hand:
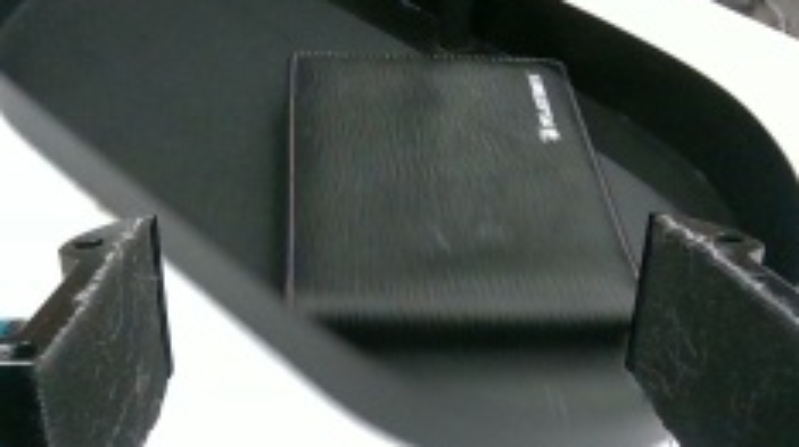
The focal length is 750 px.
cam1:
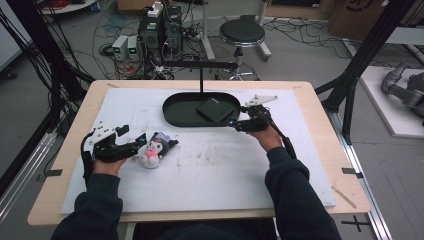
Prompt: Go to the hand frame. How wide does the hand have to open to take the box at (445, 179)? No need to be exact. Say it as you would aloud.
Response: ninety-three millimetres

